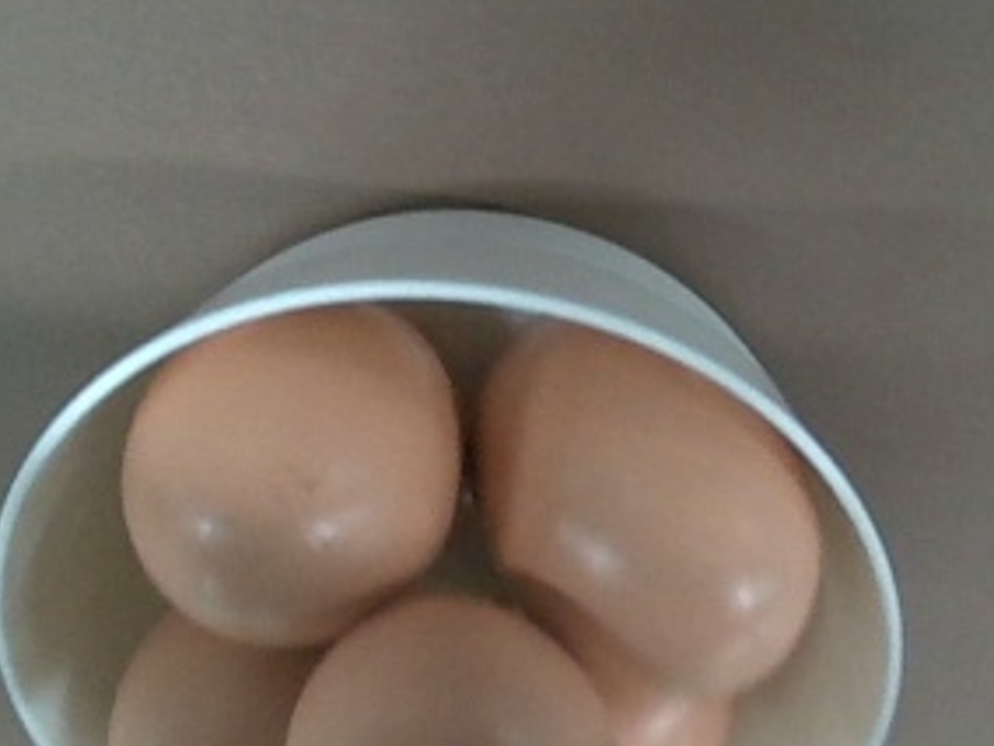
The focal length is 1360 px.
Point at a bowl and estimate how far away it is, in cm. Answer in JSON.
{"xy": [474, 274], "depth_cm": 15.4}
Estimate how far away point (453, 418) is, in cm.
17.4
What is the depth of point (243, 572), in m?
0.16
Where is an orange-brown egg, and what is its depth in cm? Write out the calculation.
Pixel: (645, 502)
Edges: (481, 409), (810, 610)
Span in the image = sqrt((810 - 481)**2 + (610 - 409)**2) = 386 px
Physical span ~ 4.9 cm
Distance = focal length * physical span / span in the image = 1360 * 4.9 / 386 = 17.3 cm
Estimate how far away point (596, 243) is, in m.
0.19
